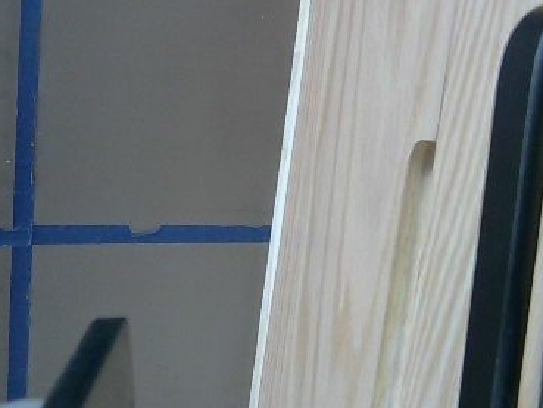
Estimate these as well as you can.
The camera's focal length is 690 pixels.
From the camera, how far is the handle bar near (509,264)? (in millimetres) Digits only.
146

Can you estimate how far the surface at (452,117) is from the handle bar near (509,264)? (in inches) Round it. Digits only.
4

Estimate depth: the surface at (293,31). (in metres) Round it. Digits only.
0.38

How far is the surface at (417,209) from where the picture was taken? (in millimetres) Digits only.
257

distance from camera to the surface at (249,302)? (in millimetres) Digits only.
401

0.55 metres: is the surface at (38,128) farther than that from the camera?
no

